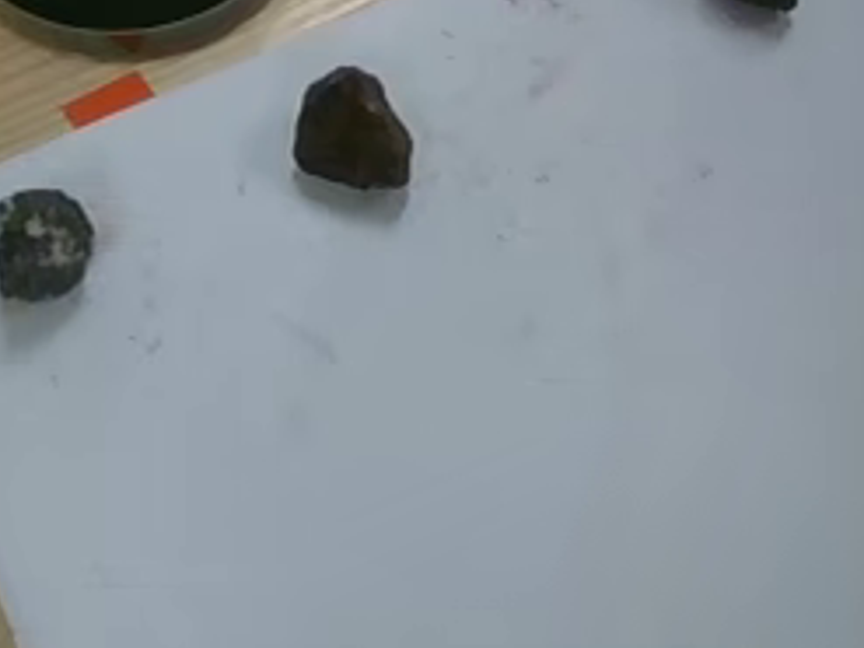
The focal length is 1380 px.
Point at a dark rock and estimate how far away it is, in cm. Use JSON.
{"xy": [348, 141], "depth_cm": 30.0}
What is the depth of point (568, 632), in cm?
26.7
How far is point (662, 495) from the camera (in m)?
0.280
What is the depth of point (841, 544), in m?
0.276
